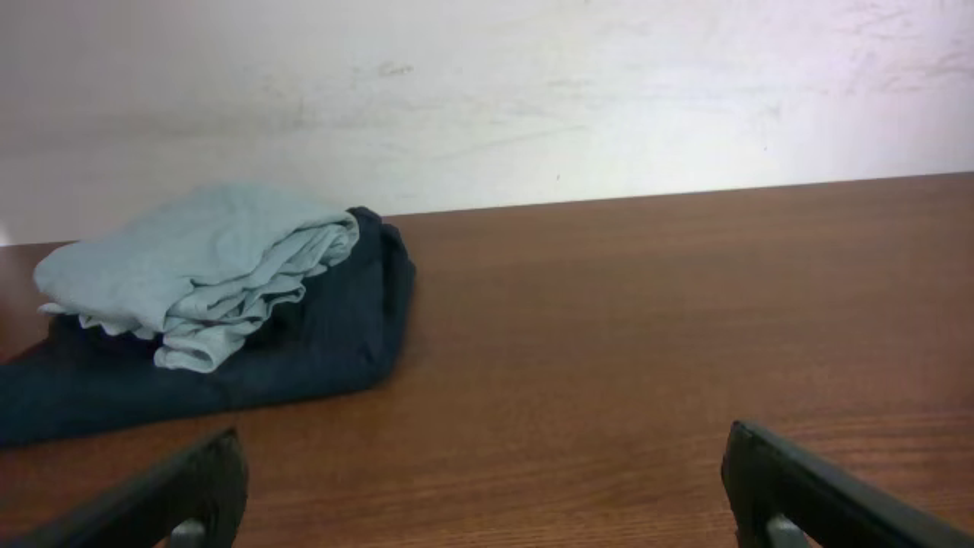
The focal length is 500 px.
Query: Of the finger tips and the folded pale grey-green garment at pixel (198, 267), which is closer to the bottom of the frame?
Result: the finger tips
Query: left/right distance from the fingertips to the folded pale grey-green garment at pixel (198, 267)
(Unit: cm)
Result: left 19.8 cm
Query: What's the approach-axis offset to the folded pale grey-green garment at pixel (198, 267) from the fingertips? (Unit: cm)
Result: about 23.2 cm
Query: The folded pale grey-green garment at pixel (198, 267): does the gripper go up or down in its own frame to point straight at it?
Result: down
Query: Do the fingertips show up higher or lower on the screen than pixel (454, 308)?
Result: lower
